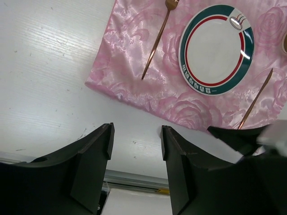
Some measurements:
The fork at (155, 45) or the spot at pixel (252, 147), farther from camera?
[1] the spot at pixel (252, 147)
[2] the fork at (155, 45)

[2] the fork at (155, 45)

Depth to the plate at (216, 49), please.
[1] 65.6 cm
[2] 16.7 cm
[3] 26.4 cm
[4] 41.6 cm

[4] 41.6 cm

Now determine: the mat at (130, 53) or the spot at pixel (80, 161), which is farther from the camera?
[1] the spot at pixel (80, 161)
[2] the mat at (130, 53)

[2] the mat at (130, 53)

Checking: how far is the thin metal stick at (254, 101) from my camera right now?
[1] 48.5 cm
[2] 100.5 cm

[1] 48.5 cm

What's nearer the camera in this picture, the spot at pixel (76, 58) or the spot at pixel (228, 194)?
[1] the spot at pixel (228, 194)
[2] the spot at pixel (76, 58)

[1] the spot at pixel (228, 194)

